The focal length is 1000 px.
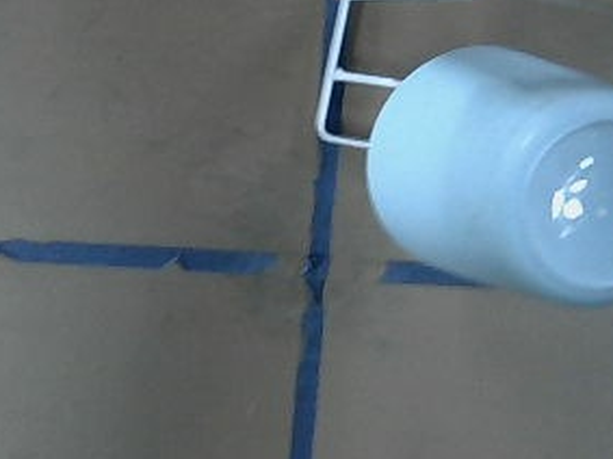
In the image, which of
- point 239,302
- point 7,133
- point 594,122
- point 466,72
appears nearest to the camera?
point 594,122

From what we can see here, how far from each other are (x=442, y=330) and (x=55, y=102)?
190 millimetres

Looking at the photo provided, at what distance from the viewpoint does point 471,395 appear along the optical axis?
448mm

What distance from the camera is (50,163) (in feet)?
1.333

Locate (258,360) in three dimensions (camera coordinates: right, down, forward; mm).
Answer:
(-21, 56, 434)

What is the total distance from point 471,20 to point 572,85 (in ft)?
0.485

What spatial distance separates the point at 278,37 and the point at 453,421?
18.2 cm

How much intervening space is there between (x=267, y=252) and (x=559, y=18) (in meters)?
0.153

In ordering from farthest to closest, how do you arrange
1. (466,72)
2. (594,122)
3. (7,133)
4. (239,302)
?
(239,302), (7,133), (466,72), (594,122)

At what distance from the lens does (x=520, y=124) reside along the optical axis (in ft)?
0.874

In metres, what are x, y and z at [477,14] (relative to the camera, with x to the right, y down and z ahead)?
(0.069, -0.088, 0.411)

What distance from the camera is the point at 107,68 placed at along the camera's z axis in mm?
400

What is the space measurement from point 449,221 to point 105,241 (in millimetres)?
178

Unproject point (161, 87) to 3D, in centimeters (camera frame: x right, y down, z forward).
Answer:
(-5.9, -5.8, 40.4)

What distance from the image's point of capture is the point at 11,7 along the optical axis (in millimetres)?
390

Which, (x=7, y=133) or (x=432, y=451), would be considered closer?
(x=7, y=133)

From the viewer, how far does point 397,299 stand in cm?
43.5

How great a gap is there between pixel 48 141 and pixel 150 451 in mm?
142

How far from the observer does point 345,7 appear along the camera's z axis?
40.2 centimetres

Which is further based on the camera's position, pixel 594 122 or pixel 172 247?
pixel 172 247

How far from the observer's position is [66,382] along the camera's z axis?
428 mm

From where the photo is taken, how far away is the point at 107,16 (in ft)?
1.297

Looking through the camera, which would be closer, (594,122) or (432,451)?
(594,122)
